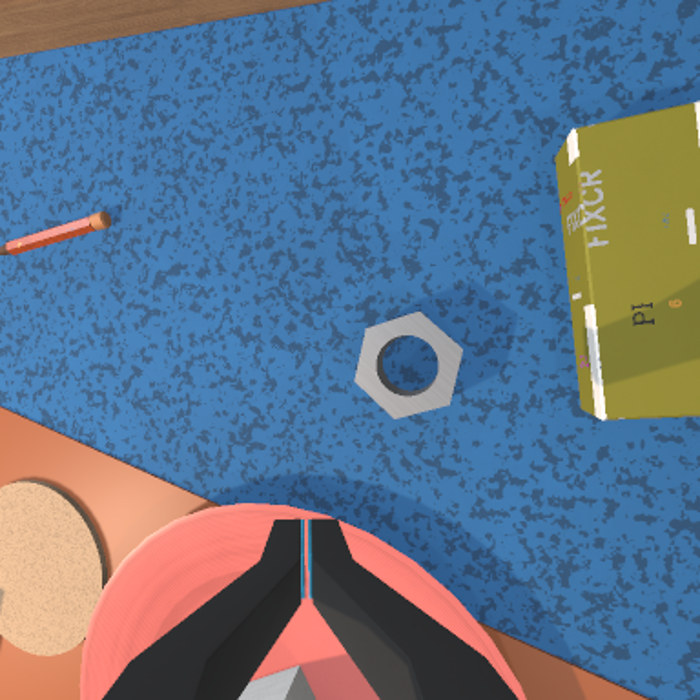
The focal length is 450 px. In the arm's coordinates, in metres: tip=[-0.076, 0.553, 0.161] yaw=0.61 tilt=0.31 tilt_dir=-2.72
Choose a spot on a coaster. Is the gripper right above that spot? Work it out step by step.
Coaster: pixel (37, 566)
Going straight down, the gripper lands at: (365, 453)
Error right in the picture ~ -0.190 m
Error up in the picture ~ -0.077 m
Picture right, in the arm's axes = (cos(yaw), sin(yaw)) = (cos(0.61), sin(0.61)) = (0.820, 0.573)
Picture up, in the arm's axes = (-sin(yaw), cos(yaw)) = (-0.573, 0.820)
Move = error right * picture right + error up * picture up = -0.190 * (0.820, 0.573) + (-0.077) * (-0.573, 0.820) = (-0.112, -0.172) m
New position = tip + move = (-0.076, 0.553) + (-0.112, -0.172) = (-0.188, 0.381) m
Distance to move = sqrt((-0.112)**2 + (-0.172)**2) = 0.205 m
Lined up (within 0.02 m)? 0.205 >= 0.02, so no
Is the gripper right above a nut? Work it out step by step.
Nut: pixel (387, 394)
Going straight down, the gripper lands at: (365, 453)
Error right in the picture ~ 0.012 m
Error up in the picture ~ 0.029 m
Picture right, in the arm's axes = (cos(yaw), sin(yaw)) = (cos(0.61), sin(0.61)) = (0.820, 0.573)
Picture up, in the arm's axes = (-sin(yaw), cos(yaw)) = (-0.573, 0.820)
Move = error right * picture right + error up * picture up = 0.012 * (0.820, 0.573) + 0.029 * (-0.573, 0.820) = (-0.007, 0.031) m
New position = tip + move = (-0.076, 0.553) + (-0.007, 0.031) = (-0.083, 0.584) m
Distance to move = sqrt((-0.007)**2 + 0.031**2) = 0.032 m
Lined up (within 0.02 m)? 0.032 >= 0.02, so no
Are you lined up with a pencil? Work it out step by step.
Pencil: pixel (55, 234)
Going straight down, the gripper lands at: (365, 453)
Error right in the picture ~ -0.168 m
Error up in the picture ~ 0.112 m
Picture right, in the arm's axes = (cos(yaw), sin(yaw)) = (cos(0.61), sin(0.61)) = (0.820, 0.573)
Picture up, in the arm's axes = (-sin(yaw), cos(yaw)) = (-0.573, 0.820)
Move = error right * picture right + error up * picture up = -0.168 * (0.820, 0.573) + 0.112 * (-0.573, 0.820) = (-0.202, -0.004) m
New position = tip + move = (-0.076, 0.553) + (-0.202, -0.004) = (-0.278, 0.549) m
Distance to move = sqrt((-0.202)**2 + (-0.004)**2) = 0.202 m
Lined up (within 0.02 m)? 0.202 >= 0.02, so no
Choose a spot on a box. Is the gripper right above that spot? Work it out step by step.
Box: pixel (666, 263)
Going straight down, the gripper lands at: (365, 453)
Error right in the picture ~ 0.103 m
Error up in the picture ~ 0.076 m
Picture right, in the arm's axes = (cos(yaw), sin(yaw)) = (cos(0.61), sin(0.61)) = (0.820, 0.573)
Picture up, in the arm's axes = (-sin(yaw), cos(yaw)) = (-0.573, 0.820)
Move = error right * picture right + error up * picture up = 0.103 * (0.820, 0.573) + 0.076 * (-0.573, 0.820) = (0.041, 0.121) m
New position = tip + move = (-0.076, 0.553) + (0.041, 0.121) = (-0.035, 0.674) m
Distance to move = sqrt(0.041**2 + 0.121**2) = 0.128 m
Lined up (within 0.02 m)? 0.128 >= 0.02, so no
